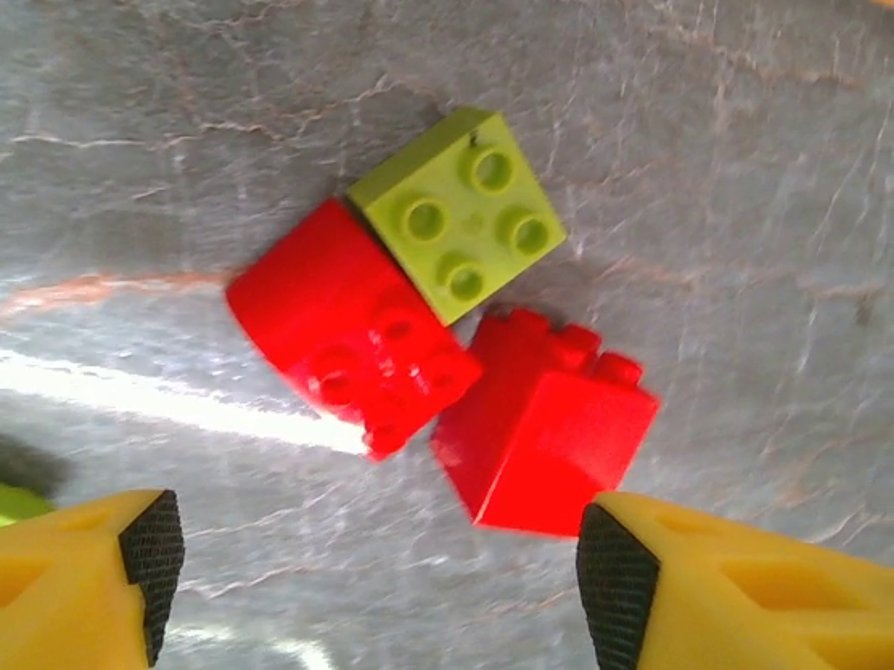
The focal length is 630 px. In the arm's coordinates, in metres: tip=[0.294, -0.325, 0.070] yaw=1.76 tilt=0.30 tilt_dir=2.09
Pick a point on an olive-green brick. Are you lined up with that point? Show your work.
Olive-green brick: pixel (459, 214)
Where the gripper would land: (325, 393)
Offset right in the image ≈ 0.028 m
Offset up in the image ≈ 0.035 m
Image right, in the arm's axes = (cos(yaw), sin(yaw)) = (cos(1.76), sin(1.76)) = (-0.188, 0.982)
Image up, in the arm's axes = (-sin(yaw), cos(yaw)) = (-0.982, -0.188)
Move = offset right × image right + offset up × image up = 0.028 × (-0.188, 0.982) + 0.035 × (-0.982, -0.188) = (-0.040, 0.021) m
New position = tip + move = (0.294, -0.325) + (-0.040, 0.021) = (0.254, -0.304) m
Distance to move = √((-0.040)² + 0.021²) = 0.045 m
Lined up (within 0.02 m)? 0.045 ≥ 0.02, so no
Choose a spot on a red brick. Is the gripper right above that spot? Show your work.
Red brick: pixel (348, 325)
Where the gripper would land: (325, 393)
Offset right in the image ≈ 0.006 m
Offset up in the image ≈ 0.014 m
Image right, in the arm's axes = (cos(yaw), sin(yaw)) = (cos(1.76), sin(1.76)) = (-0.188, 0.982)
Image up, in the arm's axes = (-sin(yaw), cos(yaw)) = (-0.982, -0.188)
Move = offset right × image right + offset up × image up = 0.006 × (-0.188, 0.982) + 0.014 × (-0.982, -0.188) = (-0.015, 0.003) m
New position = tip + move = (0.294, -0.325) + (-0.015, 0.003) = (0.279, -0.322) m
Distance to move = √((-0.015)² + 0.003²) = 0.015 m
Lined up (within 0.02 m)? 0.015 < 0.02, so yes
